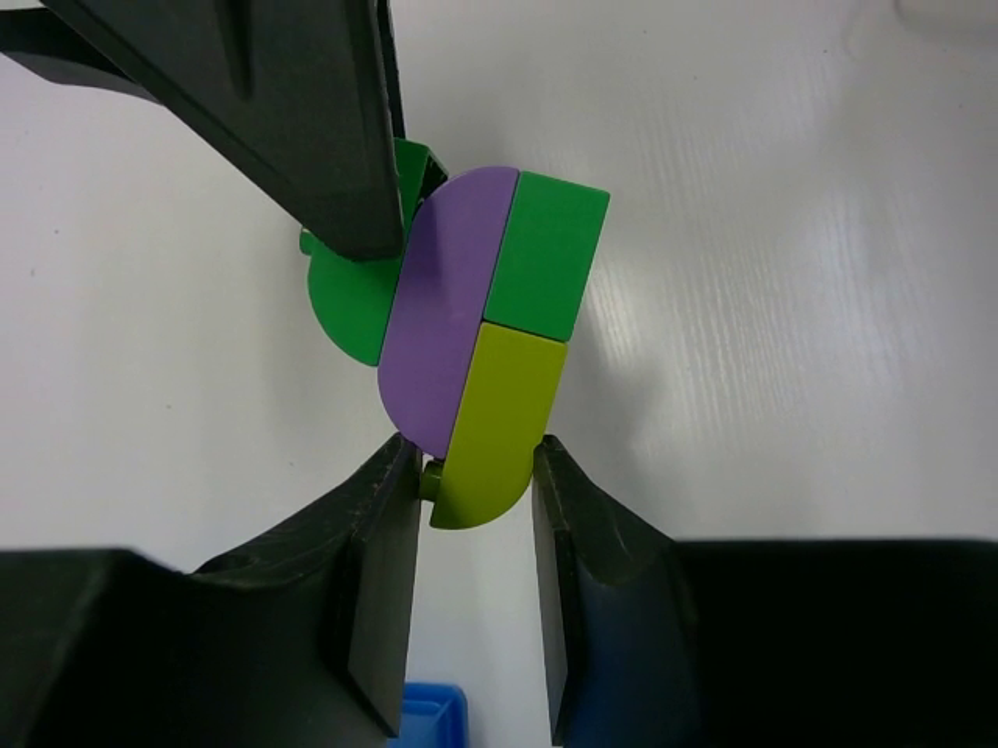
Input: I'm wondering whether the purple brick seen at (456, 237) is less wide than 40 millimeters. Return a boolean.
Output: true
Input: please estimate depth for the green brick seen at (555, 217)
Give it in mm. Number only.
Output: 127
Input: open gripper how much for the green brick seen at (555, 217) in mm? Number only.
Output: 19
